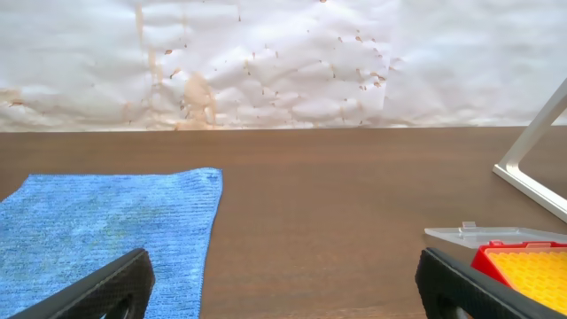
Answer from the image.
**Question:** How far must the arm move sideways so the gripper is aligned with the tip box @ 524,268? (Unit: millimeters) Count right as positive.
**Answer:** 199

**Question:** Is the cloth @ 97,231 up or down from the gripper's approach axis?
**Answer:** down

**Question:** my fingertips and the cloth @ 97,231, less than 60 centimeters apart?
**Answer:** Yes.

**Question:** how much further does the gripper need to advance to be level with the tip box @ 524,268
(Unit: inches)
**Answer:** 4.6

